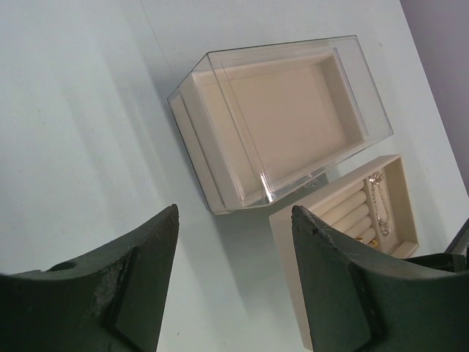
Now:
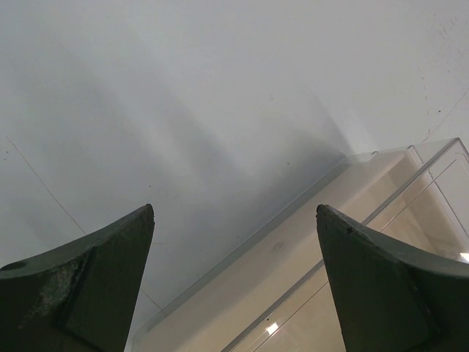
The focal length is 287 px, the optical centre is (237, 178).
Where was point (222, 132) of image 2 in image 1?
[240, 28]
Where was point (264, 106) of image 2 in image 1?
[263, 29]
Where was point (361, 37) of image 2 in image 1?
[315, 27]
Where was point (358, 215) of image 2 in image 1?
[308, 87]
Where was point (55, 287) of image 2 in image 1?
on the gripper
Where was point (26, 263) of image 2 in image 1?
on the gripper
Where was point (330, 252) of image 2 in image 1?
on the gripper
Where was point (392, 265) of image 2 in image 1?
on the gripper
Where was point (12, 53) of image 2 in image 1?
out of view
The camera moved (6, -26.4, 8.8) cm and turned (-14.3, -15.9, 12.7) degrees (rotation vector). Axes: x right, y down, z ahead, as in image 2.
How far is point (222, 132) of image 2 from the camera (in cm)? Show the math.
Same point in image 1: (240, 28)
Lens distortion: small
Corrected for the turn = (240, 28) rotated by (14.3, 15.9, -12.7) degrees = (280, -92)
Disparity in y = -92 - 132 = -224 px
Pixels from centre = -92 - 178 = -270 px
Depth = (focal length * move down - pixels from centre * move ahead) / disparity = (287 * (-26.4) - (-270) * 8.8) / (-224) = (-7576.8 - (-2376)) / (-224) = -5200.8 / (-224) = 23.2 cm
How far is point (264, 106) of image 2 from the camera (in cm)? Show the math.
Same point in image 1: (263, 29)
Lens distortion: small
Corrected for the turn = (263, 29) rotated by (14.3, 15.9, -12.7) degrees = (308, -103)
Disparity in y = -103 - 106 = -209 px
Pixels from centre = -103 - 178 = -281 px
Depth = (focal length * move down - pixels from centre * move ahead) / disparity = (287 * (-26.4) - (-281) * 8.8) / (-209) = (-7576.8 - (-2472.8)) / (-209) = -5104 / (-209) = 24.4 cm
